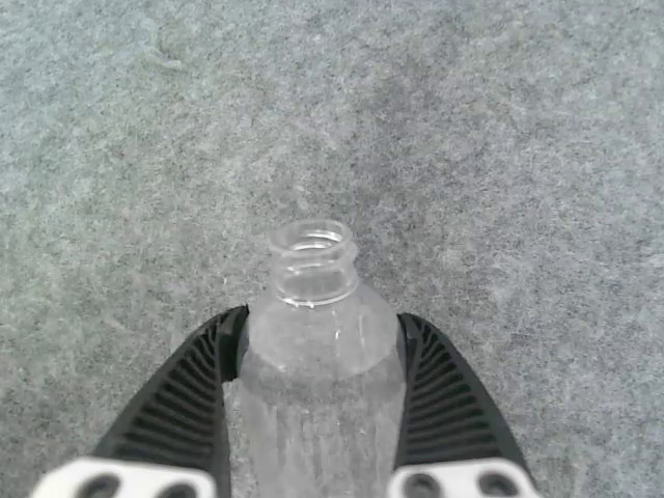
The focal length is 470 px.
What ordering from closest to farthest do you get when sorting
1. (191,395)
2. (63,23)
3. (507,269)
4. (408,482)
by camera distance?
(408,482)
(191,395)
(507,269)
(63,23)

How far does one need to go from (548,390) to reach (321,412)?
106mm

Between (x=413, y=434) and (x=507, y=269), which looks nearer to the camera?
(x=413, y=434)

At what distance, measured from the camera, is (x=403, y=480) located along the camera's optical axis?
0.248 ft

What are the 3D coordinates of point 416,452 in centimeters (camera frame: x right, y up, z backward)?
(1.4, -3.7, -8.6)

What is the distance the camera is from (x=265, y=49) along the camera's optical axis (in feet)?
0.79

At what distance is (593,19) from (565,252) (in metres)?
0.12

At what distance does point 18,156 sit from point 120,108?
0.06 m

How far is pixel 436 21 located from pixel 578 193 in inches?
4.30

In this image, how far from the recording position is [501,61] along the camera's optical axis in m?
0.22

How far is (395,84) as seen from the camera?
226 millimetres

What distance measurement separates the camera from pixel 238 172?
224 mm

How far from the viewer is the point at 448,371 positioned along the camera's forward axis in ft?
0.35

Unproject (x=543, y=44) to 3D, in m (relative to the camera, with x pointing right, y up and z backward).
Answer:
(0.095, 0.097, -0.221)

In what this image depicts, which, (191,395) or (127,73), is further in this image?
(127,73)

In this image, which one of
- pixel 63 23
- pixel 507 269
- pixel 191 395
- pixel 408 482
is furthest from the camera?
pixel 63 23

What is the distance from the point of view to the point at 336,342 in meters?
0.12

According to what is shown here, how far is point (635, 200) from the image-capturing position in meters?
0.20

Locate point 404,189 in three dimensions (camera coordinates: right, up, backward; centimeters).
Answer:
(2.8, 2.7, -21.1)

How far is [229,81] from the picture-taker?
23.9 cm

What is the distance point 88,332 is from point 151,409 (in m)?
0.14

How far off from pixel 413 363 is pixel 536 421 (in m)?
0.10

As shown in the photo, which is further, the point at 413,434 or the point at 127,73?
the point at 127,73
